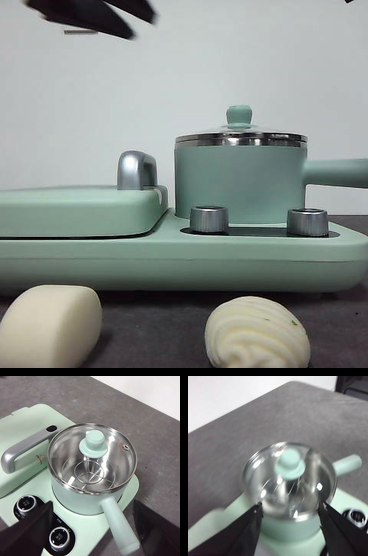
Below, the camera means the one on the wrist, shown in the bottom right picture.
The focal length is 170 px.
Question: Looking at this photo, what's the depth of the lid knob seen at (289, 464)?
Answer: Around 26 cm.

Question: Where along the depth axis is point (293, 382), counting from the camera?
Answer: Depth: 91 cm.

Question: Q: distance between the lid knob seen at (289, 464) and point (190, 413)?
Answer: My estimate is 49 cm.

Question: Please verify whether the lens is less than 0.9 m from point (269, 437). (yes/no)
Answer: Yes.

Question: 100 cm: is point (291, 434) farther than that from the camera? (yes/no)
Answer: No.

